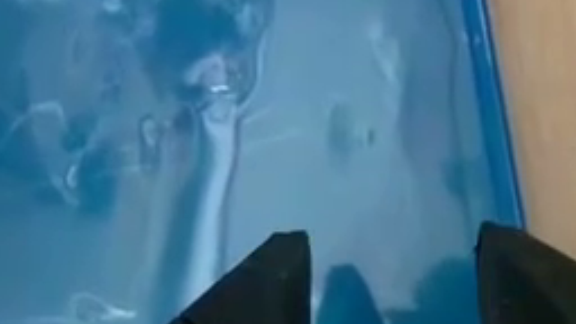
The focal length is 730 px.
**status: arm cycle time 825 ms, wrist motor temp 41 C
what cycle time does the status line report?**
The arm cycle time is 825 ms.

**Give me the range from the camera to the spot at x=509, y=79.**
Roughly 0.136 m

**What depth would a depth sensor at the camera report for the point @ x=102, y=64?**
Roughly 0.148 m

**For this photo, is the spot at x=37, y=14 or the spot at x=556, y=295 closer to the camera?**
The spot at x=556, y=295

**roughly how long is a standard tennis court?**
A standard tennis court is about 23.8 m long.

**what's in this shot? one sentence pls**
Two black gripper fingers are over a shiny blue surface with a raised blue edge, with a light wood-coloured surface to the right.

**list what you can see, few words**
black gripper fingers, glossy blue surface, wood-coloured surface

